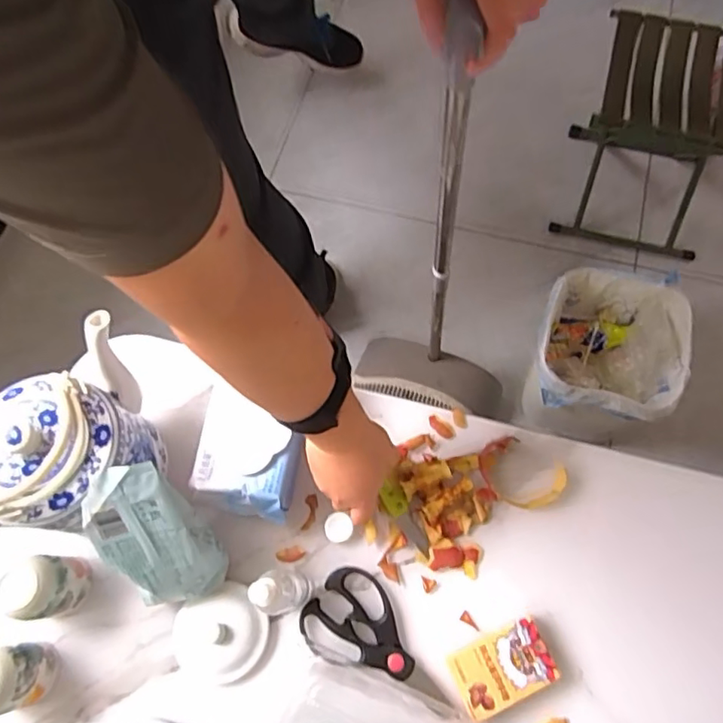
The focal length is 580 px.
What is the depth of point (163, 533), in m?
0.526
